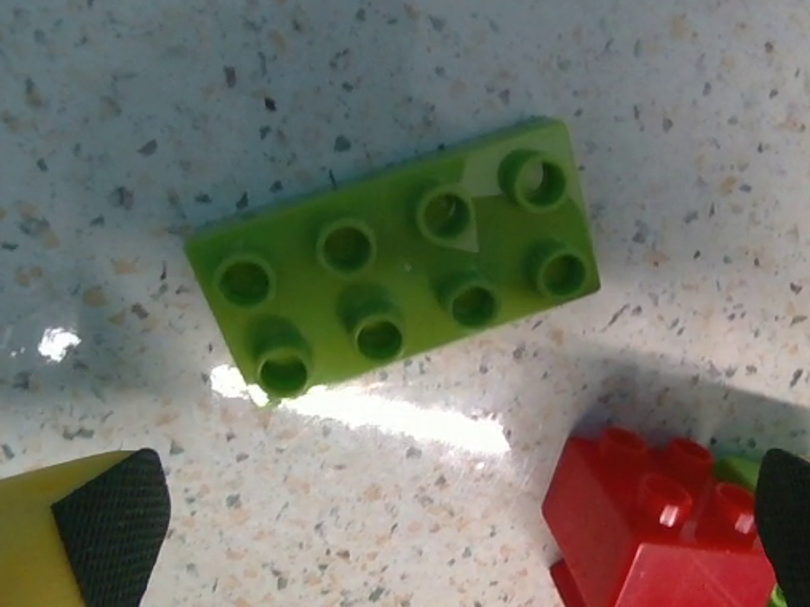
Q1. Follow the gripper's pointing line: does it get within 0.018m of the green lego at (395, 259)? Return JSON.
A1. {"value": false}

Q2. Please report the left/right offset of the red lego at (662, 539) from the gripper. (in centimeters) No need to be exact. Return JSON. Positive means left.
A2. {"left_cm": -3}

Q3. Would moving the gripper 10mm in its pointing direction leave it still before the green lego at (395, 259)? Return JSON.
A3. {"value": true}

